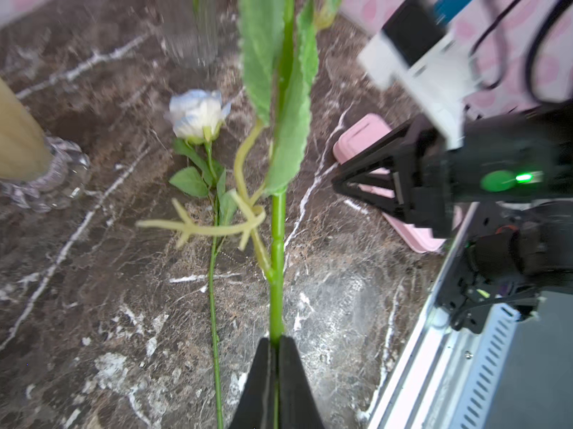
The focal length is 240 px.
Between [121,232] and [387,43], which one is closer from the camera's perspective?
[387,43]

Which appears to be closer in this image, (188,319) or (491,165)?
(491,165)

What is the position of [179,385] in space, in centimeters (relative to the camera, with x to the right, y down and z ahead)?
(-12.0, 18.0, 26.6)

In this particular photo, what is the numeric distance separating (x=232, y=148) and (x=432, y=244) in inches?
12.36

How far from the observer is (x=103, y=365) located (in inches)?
10.04

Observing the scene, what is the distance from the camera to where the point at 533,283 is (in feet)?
0.978

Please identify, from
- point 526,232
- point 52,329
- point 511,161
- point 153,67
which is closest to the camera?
point 511,161

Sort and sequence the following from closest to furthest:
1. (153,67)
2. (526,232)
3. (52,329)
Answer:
(52,329) → (526,232) → (153,67)

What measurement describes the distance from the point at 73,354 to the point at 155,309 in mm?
89

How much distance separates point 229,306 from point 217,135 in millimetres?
209

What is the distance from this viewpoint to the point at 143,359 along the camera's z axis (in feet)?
0.866

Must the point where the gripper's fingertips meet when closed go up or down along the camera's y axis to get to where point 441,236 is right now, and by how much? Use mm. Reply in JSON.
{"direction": "up", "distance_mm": 35}

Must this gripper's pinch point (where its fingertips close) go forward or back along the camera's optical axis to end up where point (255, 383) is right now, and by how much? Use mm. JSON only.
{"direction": "back", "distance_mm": 27}

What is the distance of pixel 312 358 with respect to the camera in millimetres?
301

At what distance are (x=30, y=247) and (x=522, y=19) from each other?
784mm

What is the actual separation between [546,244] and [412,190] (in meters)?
0.208

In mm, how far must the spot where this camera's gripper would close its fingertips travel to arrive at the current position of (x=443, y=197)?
146

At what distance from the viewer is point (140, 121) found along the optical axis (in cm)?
33.3

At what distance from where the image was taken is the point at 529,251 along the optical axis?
283 millimetres

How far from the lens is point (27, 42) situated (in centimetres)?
32.9

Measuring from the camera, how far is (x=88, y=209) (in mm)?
291

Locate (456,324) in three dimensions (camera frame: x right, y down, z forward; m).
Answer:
(0.236, 0.144, 0.346)

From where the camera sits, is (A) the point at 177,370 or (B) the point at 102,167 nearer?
(A) the point at 177,370

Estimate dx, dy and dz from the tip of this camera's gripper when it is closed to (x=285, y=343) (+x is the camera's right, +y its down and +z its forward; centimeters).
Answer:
(0.4, -0.9, -1.2)

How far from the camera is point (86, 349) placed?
0.838 ft

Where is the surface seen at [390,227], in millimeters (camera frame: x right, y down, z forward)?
(157, 19, 372)

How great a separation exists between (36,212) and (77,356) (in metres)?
0.168
